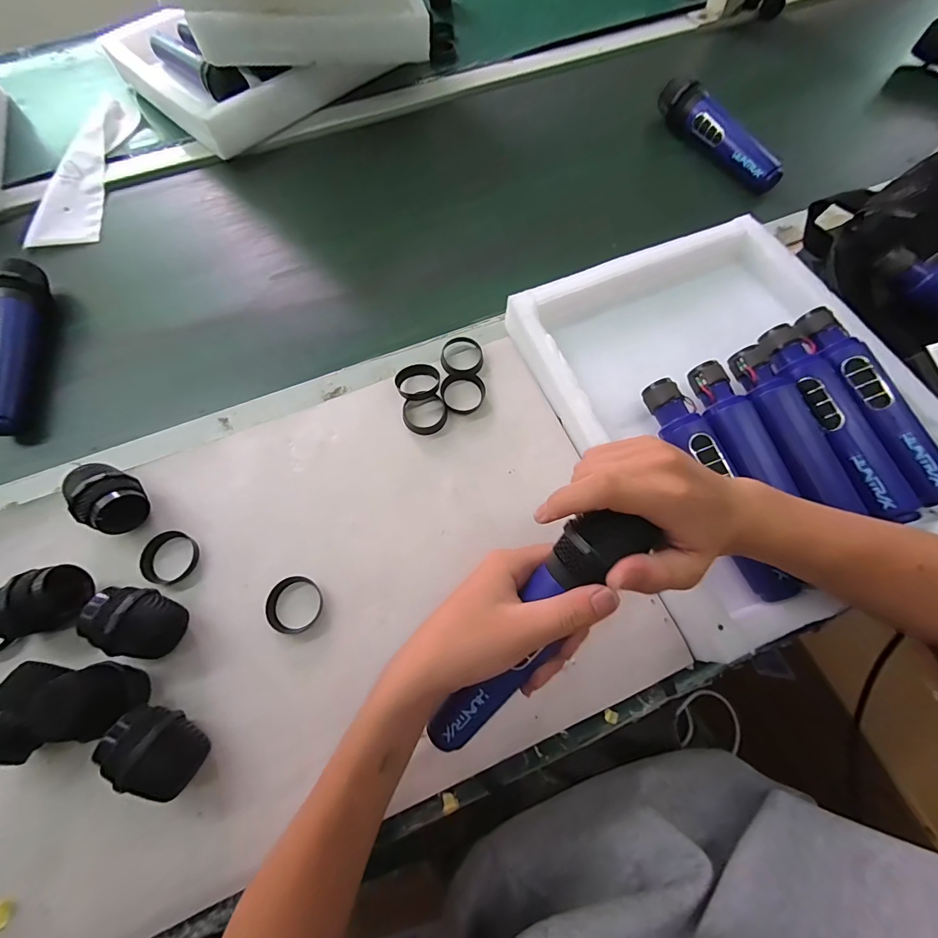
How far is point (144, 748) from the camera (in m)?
0.265
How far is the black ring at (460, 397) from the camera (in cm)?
40.4
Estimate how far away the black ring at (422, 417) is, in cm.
39.4
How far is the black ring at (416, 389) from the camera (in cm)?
40.4
